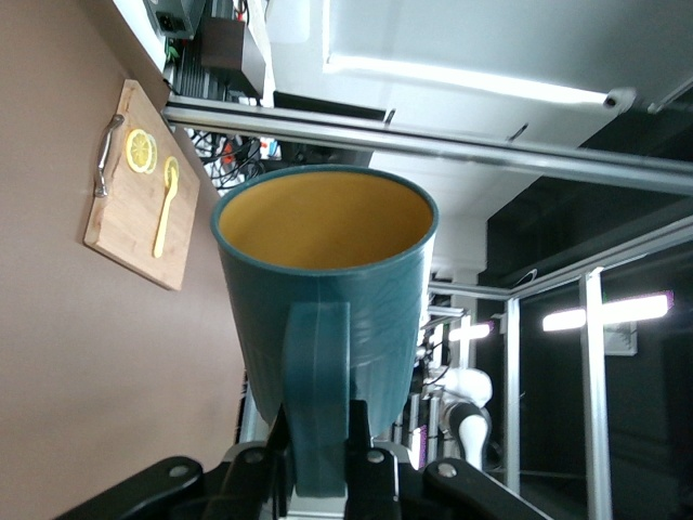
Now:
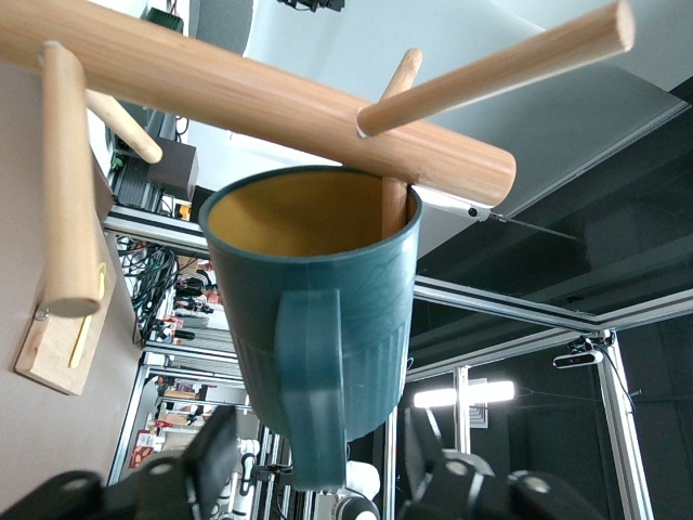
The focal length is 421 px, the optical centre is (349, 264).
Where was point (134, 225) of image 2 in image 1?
[199, 114]
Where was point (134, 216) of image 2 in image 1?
[196, 104]
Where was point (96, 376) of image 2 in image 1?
[201, 282]
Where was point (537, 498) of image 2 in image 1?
on the gripper
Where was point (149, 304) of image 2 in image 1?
hidden
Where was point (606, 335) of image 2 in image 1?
out of view
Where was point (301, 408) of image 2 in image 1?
moved
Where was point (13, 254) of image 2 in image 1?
[42, 113]
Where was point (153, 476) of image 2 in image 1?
on the gripper
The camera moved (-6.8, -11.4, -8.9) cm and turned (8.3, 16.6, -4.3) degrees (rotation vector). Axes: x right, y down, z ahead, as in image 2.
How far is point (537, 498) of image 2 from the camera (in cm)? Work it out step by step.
Match in image 1: it moves with the camera, so can't triangulate
Depth: about 9.8 cm
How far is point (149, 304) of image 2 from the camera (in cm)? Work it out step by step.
Match in image 1: hidden, so can't triangulate
Depth: about 156.2 cm
